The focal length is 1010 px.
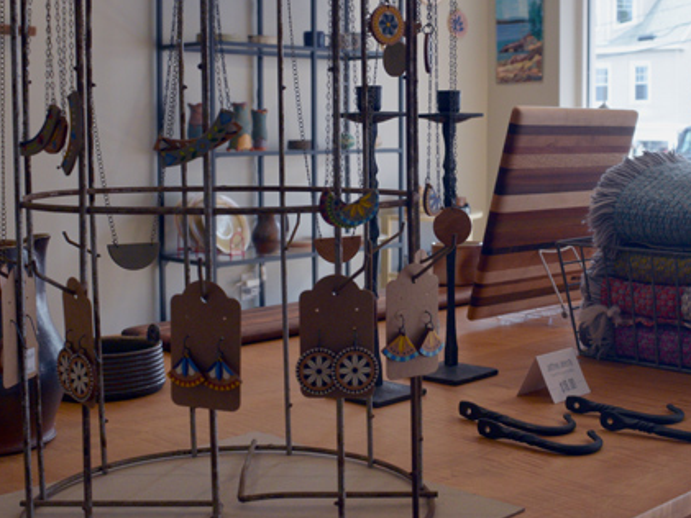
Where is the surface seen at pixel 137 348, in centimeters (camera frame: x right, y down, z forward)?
(-26, 11, 128)

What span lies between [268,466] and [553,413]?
1.18 feet

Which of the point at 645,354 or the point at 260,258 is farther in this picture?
the point at 260,258

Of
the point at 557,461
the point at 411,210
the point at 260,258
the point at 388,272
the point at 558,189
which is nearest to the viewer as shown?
the point at 411,210

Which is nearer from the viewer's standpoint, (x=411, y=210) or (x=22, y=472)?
(x=411, y=210)

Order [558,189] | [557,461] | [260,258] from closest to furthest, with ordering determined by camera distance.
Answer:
[557,461]
[558,189]
[260,258]

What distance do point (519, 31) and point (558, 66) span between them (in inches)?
11.3

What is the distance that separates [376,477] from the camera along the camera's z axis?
0.93 metres

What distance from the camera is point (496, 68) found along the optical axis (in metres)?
5.04

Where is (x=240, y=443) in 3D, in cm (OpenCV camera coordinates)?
(-11, 19, 104)

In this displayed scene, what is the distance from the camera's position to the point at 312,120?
13.5 ft

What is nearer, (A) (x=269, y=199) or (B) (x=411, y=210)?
(B) (x=411, y=210)

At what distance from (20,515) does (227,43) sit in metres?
3.15

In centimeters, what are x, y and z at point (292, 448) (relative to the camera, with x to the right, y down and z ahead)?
(-5, 19, 101)

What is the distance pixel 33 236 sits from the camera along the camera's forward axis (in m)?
0.93

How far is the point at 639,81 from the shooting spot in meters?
4.77

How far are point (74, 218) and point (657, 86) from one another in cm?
278

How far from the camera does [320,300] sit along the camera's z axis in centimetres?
74

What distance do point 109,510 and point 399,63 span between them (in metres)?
0.44

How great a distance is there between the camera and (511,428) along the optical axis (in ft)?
3.44

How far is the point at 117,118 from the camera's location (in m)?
3.68

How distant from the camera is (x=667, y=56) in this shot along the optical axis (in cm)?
467

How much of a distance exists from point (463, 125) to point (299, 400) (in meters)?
3.92
